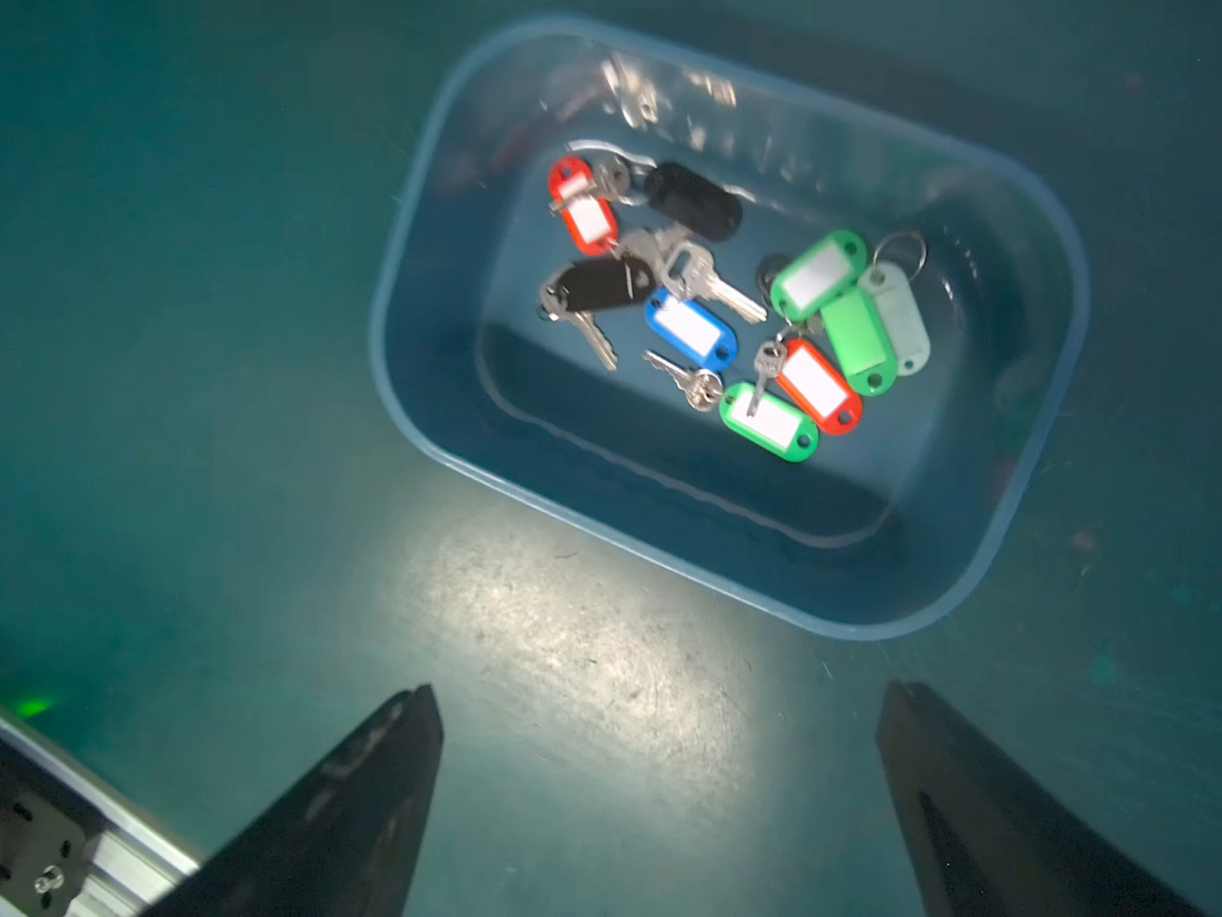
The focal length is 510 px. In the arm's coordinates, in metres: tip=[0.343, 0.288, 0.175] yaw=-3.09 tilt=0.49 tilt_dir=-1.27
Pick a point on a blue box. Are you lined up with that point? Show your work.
Blue box: at (857, 539)
Spot straight below the gripper: (703, 555)
Error right in the picture ≈ 0.072 m
Error up in the picture ≈ 0.009 m
Picture right, in the arm's axes = (cos(yaw), sin(yaw)) = (cos(-3.09), sin(-3.09)) = (-0.999, -0.052)
Picture up, in the arm's axes = (-sin(yaw), cos(yaw)) = (0.052, -0.999)
Move = error right × picture right + error up × picture up = 0.072 × (-0.999, -0.052) + 0.009 × (0.052, -0.999) = (-0.071, -0.013) m
Target = tip + move = (0.343, 0.288) + (-0.071, -0.013) = (0.272, 0.275) m
Distance to move = √((-0.071)² + (-0.013)²) = 0.072 m
Lined up (within 0.02 m)? 0.072 ≥ 0.02, so no
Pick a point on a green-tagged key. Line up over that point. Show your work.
Green-tagged key: at (780, 428)
Spot straight below the gripper: (703, 555)
Error right in the picture ≈ 0.036 m
Error up in the picture ≈ 0.058 m
Picture right, in the arm's axes = (cos(yaw), sin(yaw)) = (cos(-3.09), sin(-3.09)) = (-0.999, -0.052)
Picture up, in the arm's axes = (-sin(yaw), cos(yaw)) = (0.052, -0.999)
Move = error right × picture right + error up × picture up = 0.036 × (-0.999, -0.052) + 0.058 × (0.052, -0.999) = (-0.033, -0.060) m
Target = tip + move = (0.343, 0.288) + (-0.033, -0.060) = (0.310, 0.228) m
Distance to move = √((-0.033)² + (-0.060)²) = 0.068 m
Lined up before moving (within 0.02 m)? 0.068 ≥ 0.02, so no
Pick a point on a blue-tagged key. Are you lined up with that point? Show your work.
Blue-tagged key: at (683, 322)
Spot straight below the gripper: (703, 555)
Error right in the picture ≈ -0.010 m
Error up in the picture ≈ 0.106 m
Picture right, in the arm's axes = (cos(yaw), sin(yaw)) = (cos(-3.09), sin(-3.09)) = (-0.999, -0.052)
Picture up, in the arm's axes = (-sin(yaw), cos(yaw)) = (0.052, -0.999)
Move = error right × picture right + error up × picture up = -0.010 × (-0.999, -0.052) + 0.106 × (0.052, -0.999) = (0.016, -0.105) m
Target = tip + move = (0.343, 0.288) + (0.016, -0.105) = (0.359, 0.183) m
Distance to move = √(0.016² + (-0.105)²) = 0.106 m
Lined up (within 0.02 m)? 0.106 ≥ 0.02, so no
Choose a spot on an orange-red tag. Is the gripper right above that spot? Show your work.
Orange-red tag: at (586, 215)
Spot straight below the gripper: (703, 555)
Error right in the picture ≈ -0.056 m
Error up in the picture ≈ 0.154 m
Picture right, in the arm's axes = (cos(yaw), sin(yaw)) = (cos(-3.09), sin(-3.09)) = (-0.999, -0.052)
Picture up, in the arm's axes = (-sin(yaw), cos(yaw)) = (0.052, -0.999)
Move = error right × picture right + error up × picture up = -0.056 × (-0.999, -0.052) + 0.154 × (0.052, -0.999) = (0.064, -0.151) m
Target = tip + move = (0.343, 0.288) + (0.064, -0.151) = (0.407, 0.137) m
Distance to move = √(0.064² + (-0.151)²) = 0.164 m
Lined up (within 0.02 m)? 0.164 ≥ 0.02, so no
